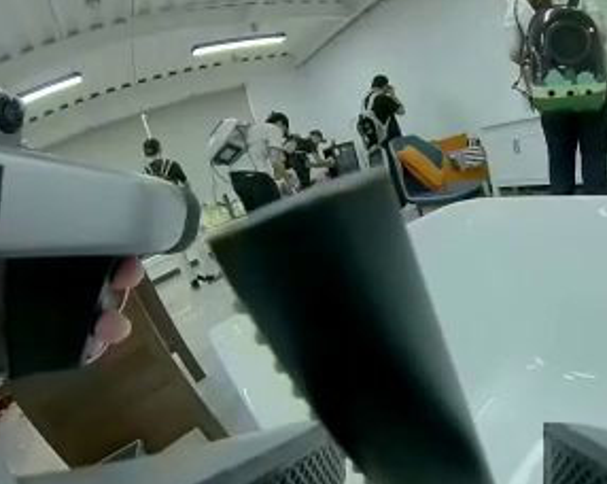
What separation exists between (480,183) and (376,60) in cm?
297.4

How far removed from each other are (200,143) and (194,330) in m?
3.292

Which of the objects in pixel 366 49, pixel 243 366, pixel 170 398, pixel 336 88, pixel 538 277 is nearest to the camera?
pixel 243 366

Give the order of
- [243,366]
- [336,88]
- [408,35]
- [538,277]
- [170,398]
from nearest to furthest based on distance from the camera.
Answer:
[243,366]
[538,277]
[170,398]
[408,35]
[336,88]

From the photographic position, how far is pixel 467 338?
0.678m

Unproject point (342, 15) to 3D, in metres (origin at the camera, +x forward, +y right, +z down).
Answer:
(3.764, 0.283, -2.879)

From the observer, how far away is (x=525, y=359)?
24.43 inches

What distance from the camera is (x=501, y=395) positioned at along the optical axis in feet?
2.032

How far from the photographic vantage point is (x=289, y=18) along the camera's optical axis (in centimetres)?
357.5

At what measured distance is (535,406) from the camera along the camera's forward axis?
0.533m

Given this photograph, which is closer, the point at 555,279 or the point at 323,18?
the point at 555,279

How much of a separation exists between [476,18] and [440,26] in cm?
46.4

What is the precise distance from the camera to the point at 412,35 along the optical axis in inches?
129.50

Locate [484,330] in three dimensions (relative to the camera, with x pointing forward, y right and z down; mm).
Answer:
(674, 427, 220)

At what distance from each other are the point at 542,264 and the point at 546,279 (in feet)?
0.117

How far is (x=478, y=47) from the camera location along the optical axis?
2661 millimetres

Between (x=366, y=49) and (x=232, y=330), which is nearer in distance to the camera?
(x=232, y=330)

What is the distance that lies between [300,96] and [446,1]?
114.90 inches

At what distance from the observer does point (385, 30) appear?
11.834 ft

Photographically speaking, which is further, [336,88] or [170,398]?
[336,88]

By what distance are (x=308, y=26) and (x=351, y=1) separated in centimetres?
81.4

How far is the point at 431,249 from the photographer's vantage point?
0.716m

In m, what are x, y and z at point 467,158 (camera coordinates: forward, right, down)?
(2.808, 1.540, -0.863)
